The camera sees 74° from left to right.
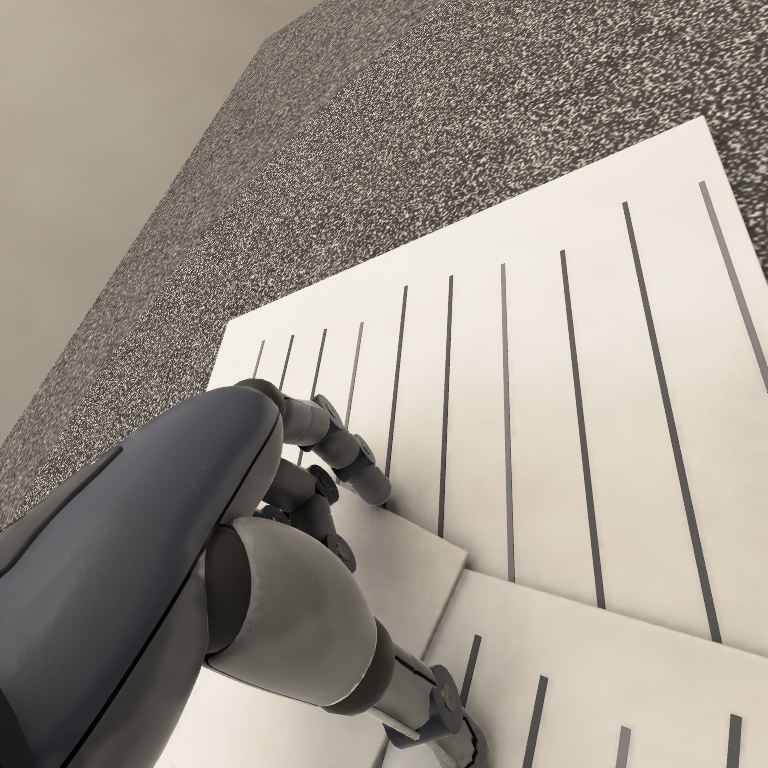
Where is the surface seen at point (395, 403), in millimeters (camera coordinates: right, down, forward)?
(5, 9, 242)

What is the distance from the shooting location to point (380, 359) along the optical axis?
10.40 inches

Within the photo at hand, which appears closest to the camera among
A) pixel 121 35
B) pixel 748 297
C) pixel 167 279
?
pixel 748 297

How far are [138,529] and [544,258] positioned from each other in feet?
0.670

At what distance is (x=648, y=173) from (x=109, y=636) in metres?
0.249

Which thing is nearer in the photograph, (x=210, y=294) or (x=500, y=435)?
(x=500, y=435)

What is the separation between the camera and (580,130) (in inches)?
10.43

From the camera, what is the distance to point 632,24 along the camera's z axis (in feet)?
0.925

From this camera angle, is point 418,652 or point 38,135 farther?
point 38,135

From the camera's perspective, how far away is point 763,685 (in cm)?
12.3

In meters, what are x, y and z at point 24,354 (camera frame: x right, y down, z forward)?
(-0.623, -0.051, 0.888)

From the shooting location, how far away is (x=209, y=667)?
0.306 ft

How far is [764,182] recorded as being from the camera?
19.2 centimetres

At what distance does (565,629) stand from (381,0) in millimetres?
621

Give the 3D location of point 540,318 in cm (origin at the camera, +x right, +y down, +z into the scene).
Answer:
(6.7, -2.8, 21.8)

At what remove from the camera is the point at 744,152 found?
0.203 m

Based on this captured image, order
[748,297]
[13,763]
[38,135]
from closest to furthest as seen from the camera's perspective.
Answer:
[13,763] → [748,297] → [38,135]

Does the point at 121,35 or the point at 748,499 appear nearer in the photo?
the point at 748,499

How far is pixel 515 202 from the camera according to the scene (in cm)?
26.2

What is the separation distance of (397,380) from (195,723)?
0.169 metres

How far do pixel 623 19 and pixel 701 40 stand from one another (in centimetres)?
6.1

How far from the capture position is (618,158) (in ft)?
0.775

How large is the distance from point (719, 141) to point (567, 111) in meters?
0.090
